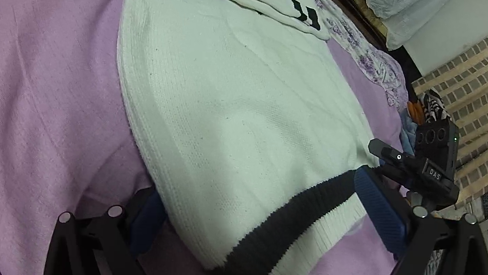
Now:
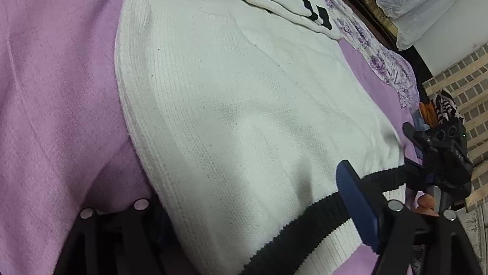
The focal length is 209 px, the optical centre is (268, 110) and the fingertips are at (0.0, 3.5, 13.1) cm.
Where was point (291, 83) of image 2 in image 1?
[278, 82]
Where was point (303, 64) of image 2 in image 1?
[291, 64]
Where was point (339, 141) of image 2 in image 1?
[324, 135]
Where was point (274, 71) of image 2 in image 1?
[262, 71]
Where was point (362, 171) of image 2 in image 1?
[345, 166]
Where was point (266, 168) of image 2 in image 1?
[253, 159]
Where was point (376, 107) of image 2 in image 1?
[362, 105]
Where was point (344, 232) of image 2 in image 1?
[329, 221]
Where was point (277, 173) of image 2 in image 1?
[264, 163]
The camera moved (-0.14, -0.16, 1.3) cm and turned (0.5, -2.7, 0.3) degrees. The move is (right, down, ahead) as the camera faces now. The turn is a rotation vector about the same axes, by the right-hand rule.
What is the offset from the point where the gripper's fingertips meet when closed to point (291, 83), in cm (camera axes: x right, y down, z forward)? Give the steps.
In image 1: (278, 82)
Lens distortion: small
Corrected for the turn = (278, 82) rotated by (-0.5, 2.7, -0.3) degrees = (288, 84)
Parallax in x = 288 - 291 = -3 px, too small to triangulate
Estimated depth ≈ 17.3 cm
Right of the camera = (x - centre x) * depth / focal length = (291 - 268) * 17.3 / 209 = 1.9 cm
Down from the camera = (y - centre y) * depth / focal length = (83 - 110) * 17.3 / 209 = -2.2 cm
Offset = (right, down, depth) - fingertips = (1.9, -2.2, 17.3) - (0.0, 3.5, 13.1) = (1.9, -5.7, 4.2) cm
Would the fingertips close on that exact spot? no
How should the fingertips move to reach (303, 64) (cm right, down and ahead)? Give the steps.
In image 1: (291, 64)
Lens distortion: small
Corrected for the turn = (291, 64) rotated by (-0.5, 2.7, -0.3) degrees = (301, 65)
Parallax in x = 301 - 303 = -2 px, too small to triangulate
Estimated depth ≈ 22.1 cm
Right of the camera = (x - centre x) * depth / focal length = (303 - 268) * 22.1 / 209 = 3.7 cm
Down from the camera = (y - centre y) * depth / focal length = (64 - 110) * 22.1 / 209 = -4.9 cm
Offset = (right, down, depth) - fingertips = (3.7, -4.9, 22.1) - (0.0, 3.5, 13.1) = (3.7, -8.4, 9.0) cm
Would the fingertips close on that exact spot? no
